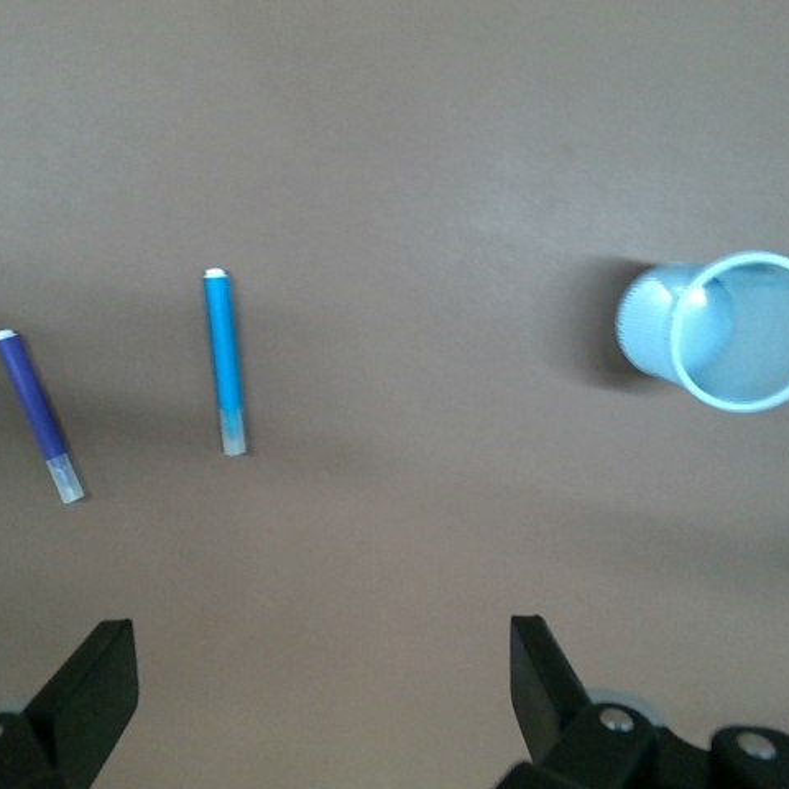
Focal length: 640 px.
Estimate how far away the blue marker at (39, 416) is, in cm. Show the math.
Actual size ≈ 13.1 cm
Edge pixels: (3, 331), (75, 500)
Size in pixels = √((75 − 3)² + (500 − 331)²) = 184 px
Depth = focal length × actual size ÷ size in pixels = 640 × 13.1 ÷ 184 = 45.6 cm
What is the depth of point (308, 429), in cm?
46.7
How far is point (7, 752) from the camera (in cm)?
9.9
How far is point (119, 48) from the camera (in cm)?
41.6
